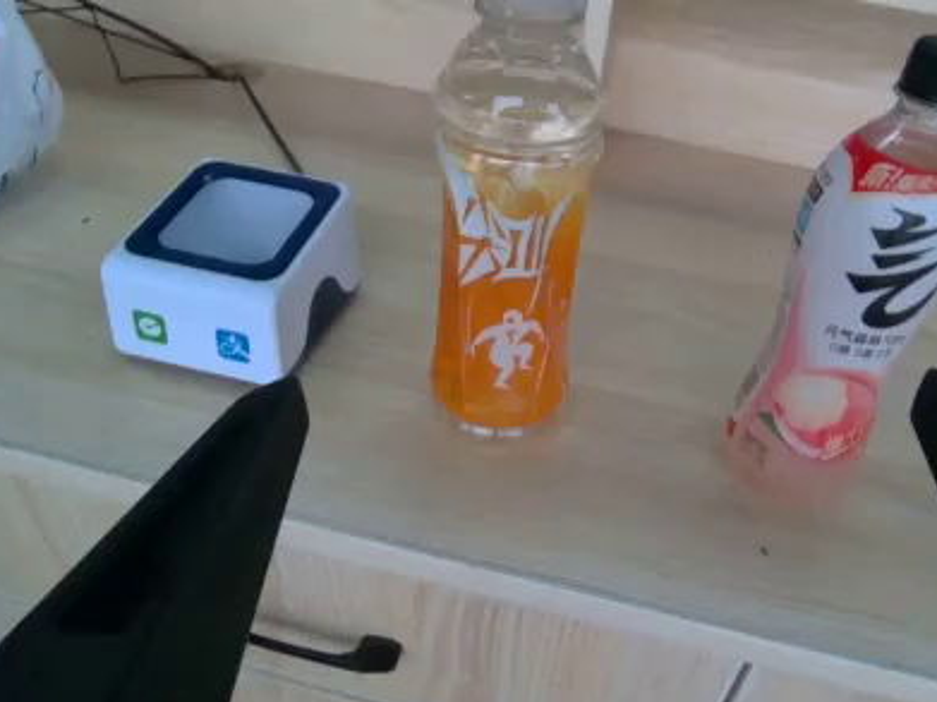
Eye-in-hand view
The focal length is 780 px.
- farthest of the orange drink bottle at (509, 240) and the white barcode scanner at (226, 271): The white barcode scanner
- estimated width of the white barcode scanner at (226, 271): 12.2 cm
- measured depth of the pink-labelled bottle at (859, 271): 28.1 cm
